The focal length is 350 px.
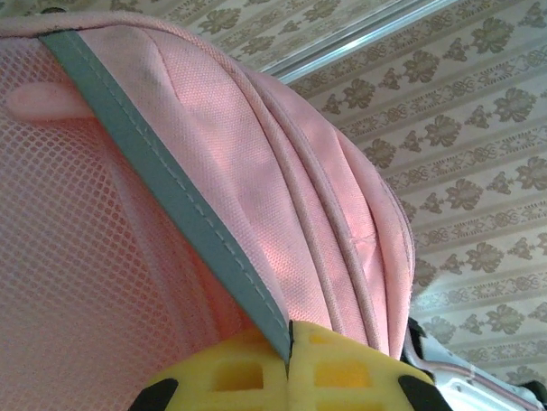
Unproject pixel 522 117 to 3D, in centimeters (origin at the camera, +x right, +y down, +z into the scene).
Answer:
(48.6, -17.1, 67.1)

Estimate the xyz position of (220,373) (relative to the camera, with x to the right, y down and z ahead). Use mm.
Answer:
(-11, 34, 70)

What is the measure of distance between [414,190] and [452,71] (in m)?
0.252

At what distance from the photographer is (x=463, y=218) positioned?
736 mm

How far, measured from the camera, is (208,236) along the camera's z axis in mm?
76

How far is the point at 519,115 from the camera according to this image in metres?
0.672

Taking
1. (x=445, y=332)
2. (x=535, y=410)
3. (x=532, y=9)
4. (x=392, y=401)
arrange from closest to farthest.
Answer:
(x=392, y=401)
(x=535, y=410)
(x=532, y=9)
(x=445, y=332)

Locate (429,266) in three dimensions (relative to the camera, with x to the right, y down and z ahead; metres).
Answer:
(0.349, 0.138, 0.776)

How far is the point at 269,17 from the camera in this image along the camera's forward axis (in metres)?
0.595

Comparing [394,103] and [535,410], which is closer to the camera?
[535,410]

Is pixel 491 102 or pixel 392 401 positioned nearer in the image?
pixel 392 401

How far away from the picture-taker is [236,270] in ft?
0.246

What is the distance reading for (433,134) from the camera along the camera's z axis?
73.5cm

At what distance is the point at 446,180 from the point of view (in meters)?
0.739

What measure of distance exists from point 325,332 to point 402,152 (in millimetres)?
749

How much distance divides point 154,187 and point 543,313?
0.887 m

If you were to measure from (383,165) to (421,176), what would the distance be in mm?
86

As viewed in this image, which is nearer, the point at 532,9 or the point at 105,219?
the point at 105,219

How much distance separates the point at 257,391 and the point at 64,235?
0.236 ft

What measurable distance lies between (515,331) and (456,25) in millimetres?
645

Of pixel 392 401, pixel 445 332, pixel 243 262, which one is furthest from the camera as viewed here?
pixel 445 332

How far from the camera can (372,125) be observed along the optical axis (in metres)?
0.780

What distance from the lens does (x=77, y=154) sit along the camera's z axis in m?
0.101
